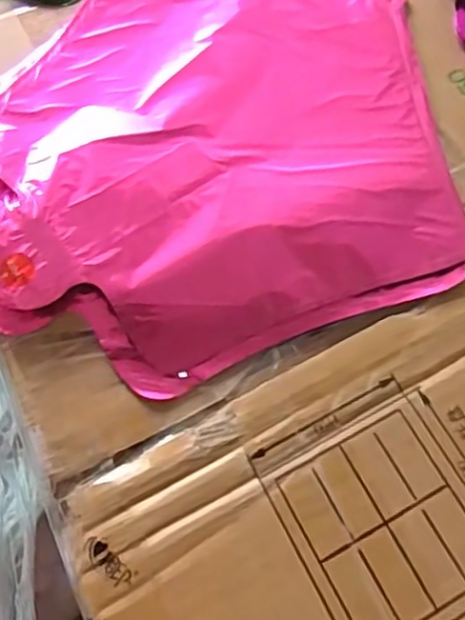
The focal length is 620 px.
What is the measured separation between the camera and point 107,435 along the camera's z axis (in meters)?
0.274

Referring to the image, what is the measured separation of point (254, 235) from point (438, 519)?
0.134 meters

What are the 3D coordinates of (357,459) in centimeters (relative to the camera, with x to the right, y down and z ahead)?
(4.9, 5.8, 28.3)

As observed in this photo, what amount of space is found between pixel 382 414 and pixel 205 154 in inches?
5.55

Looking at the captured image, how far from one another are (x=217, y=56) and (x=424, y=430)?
0.207 meters

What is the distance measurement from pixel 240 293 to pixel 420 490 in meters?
0.105

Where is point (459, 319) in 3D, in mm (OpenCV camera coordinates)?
(100, 2, 306)

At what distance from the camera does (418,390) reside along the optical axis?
296 mm

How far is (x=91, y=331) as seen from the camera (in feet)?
0.919

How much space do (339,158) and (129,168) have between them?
106mm

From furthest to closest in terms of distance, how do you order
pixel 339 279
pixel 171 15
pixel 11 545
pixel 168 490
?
pixel 11 545 > pixel 171 15 > pixel 339 279 > pixel 168 490

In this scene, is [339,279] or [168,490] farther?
[339,279]

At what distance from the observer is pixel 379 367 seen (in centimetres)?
29.6

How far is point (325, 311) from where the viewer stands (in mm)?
297

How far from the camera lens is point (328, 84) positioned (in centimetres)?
33.0

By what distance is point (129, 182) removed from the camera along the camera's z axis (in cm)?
29.0

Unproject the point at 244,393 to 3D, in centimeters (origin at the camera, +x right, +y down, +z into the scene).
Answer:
(0.4, 3.5, 28.6)

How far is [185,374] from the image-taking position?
282mm

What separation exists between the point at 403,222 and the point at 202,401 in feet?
0.420

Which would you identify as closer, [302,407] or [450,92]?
[302,407]

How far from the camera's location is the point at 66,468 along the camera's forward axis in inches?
10.50

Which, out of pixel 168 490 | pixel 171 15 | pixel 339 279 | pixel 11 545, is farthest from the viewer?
pixel 11 545

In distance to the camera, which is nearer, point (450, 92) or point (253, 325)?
point (253, 325)
